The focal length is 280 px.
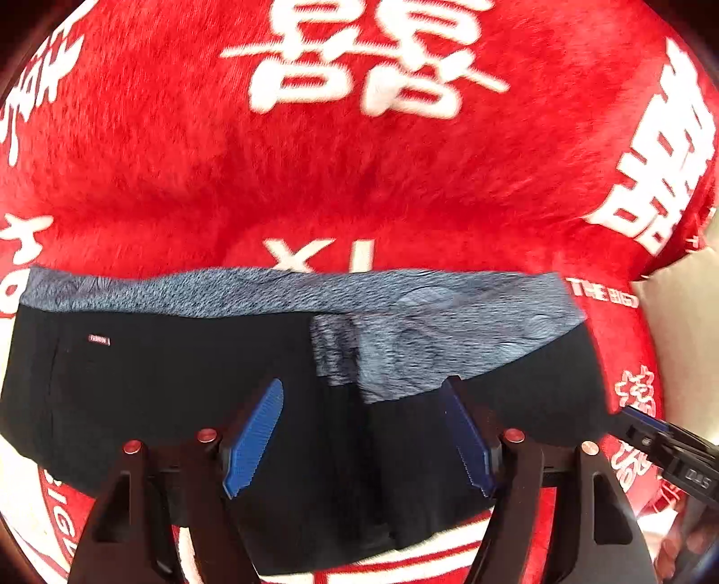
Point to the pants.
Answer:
(180, 381)

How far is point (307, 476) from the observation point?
13.5cm

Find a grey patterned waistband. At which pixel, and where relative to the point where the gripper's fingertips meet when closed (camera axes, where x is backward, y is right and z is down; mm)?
[224,291], offset (-49, -97, -44)

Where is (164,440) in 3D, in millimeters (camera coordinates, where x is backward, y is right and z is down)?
(-132, -128, 88)

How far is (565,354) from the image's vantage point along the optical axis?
18.9 centimetres

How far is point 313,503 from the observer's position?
0.13 meters

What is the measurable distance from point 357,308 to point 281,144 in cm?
12.7

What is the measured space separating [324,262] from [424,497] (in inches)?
7.62

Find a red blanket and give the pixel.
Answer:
[359, 170]

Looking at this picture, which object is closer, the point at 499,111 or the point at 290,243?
the point at 499,111

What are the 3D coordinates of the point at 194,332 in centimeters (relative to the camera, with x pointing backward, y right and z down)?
(-16.5, -11.3, 1.9)

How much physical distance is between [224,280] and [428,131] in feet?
0.57

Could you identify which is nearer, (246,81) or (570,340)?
(246,81)

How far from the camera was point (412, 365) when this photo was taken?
16.9 cm

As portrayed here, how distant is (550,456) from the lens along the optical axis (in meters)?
0.06

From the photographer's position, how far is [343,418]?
0.15 metres

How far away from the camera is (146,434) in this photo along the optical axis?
0.13m

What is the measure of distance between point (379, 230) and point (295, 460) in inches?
7.58

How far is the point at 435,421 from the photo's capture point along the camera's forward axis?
155mm
